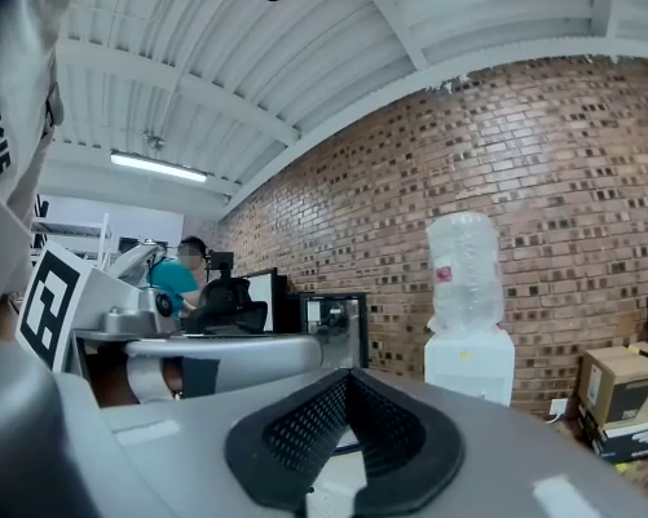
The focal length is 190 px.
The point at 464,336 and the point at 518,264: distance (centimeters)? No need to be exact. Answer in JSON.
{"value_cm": 50}

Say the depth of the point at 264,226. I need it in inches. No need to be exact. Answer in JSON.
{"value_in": 87}

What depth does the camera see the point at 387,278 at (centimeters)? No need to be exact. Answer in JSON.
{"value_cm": 112}

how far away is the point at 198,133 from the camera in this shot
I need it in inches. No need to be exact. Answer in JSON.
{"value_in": 77}

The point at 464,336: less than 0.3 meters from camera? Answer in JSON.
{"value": false}

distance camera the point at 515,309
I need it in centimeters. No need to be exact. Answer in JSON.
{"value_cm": 63}

